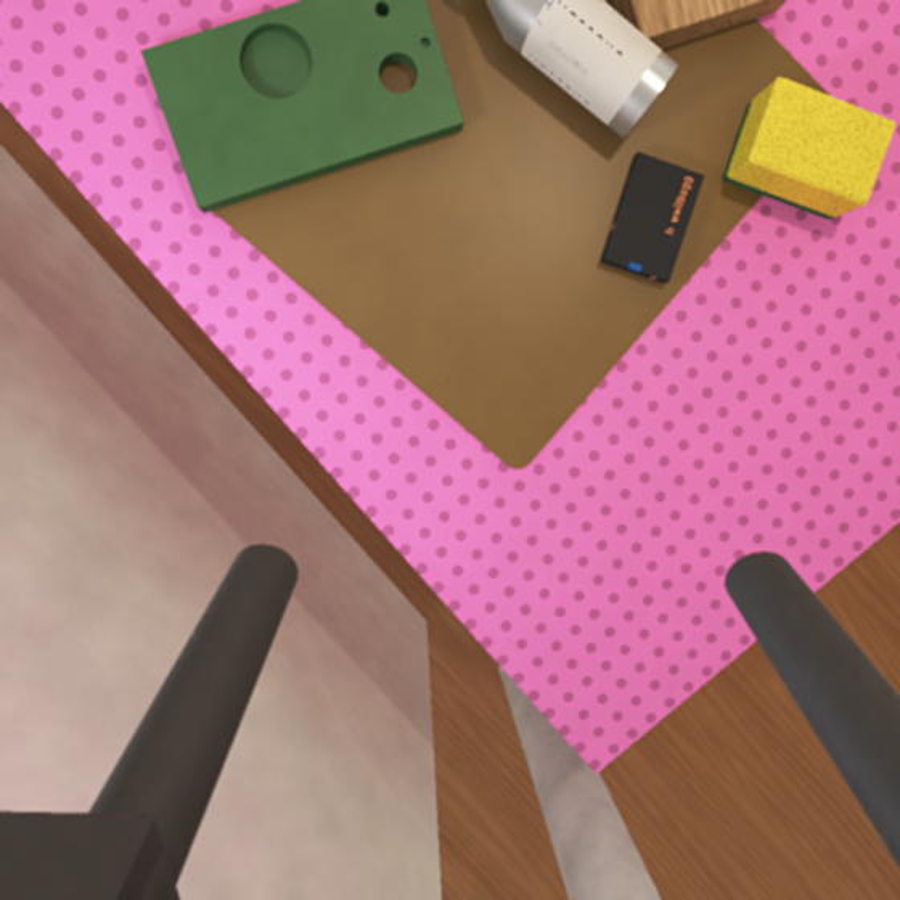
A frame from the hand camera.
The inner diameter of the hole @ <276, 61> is 5.0 centimetres.
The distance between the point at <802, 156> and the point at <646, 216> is 10.9 centimetres.
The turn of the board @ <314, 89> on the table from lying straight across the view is 18°.
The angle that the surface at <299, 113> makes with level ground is 0°.
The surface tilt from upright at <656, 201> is 90°.
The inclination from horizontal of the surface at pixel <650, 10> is 0°.
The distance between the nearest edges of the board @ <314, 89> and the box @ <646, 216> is 12.8 centimetres.
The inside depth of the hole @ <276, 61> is 0.8 centimetres.
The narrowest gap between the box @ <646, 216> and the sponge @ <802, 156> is 1.9 centimetres.
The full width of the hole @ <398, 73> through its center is 2.8 centimetres.
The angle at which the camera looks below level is 84°.
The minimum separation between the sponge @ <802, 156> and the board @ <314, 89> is 20.1 centimetres.
